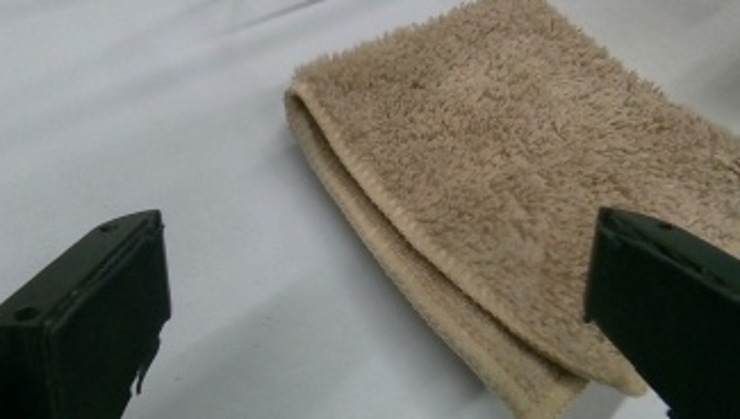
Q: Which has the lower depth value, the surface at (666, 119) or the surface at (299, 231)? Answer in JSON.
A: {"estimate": "surface at (299, 231)"}
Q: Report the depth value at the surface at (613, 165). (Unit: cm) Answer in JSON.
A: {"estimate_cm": 17.1}
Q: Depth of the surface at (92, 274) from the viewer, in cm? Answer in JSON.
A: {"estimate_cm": 6.8}
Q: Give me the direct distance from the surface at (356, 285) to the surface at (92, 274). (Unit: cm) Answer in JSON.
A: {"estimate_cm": 8.8}
